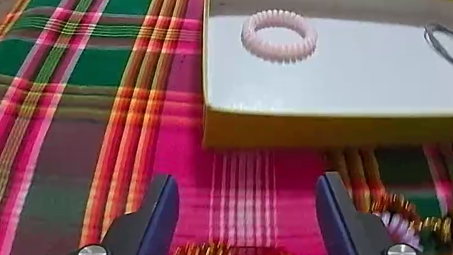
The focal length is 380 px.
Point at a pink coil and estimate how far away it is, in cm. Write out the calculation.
Location: (276, 52)
Opposite edges: (241, 36), (317, 36)
Size in pixels = 317 - 241 = 76 px
True size ≈ 5.8 cm
Depth = focal length · true size / size in pixels = 380 · 5.8 / 76 = 29.0 cm
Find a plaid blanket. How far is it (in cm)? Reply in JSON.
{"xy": [82, 99], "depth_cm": 21.8}
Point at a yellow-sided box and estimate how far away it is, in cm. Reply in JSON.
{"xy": [375, 82], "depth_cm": 25.9}
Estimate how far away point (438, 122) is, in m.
0.203
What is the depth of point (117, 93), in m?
0.225
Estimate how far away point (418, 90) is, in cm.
25.9
